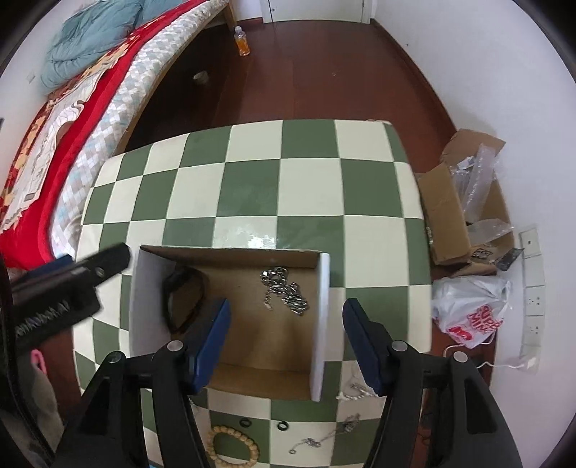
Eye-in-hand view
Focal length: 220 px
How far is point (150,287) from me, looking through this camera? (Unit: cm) ~20.0 centimetres
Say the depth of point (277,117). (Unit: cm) ~85.1 centimetres
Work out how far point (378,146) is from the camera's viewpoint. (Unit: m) ~0.267 metres
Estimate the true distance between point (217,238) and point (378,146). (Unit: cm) ~24.5 centimetres
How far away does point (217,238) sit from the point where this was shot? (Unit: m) ~0.256 metres
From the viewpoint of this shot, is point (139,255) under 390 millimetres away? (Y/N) Y
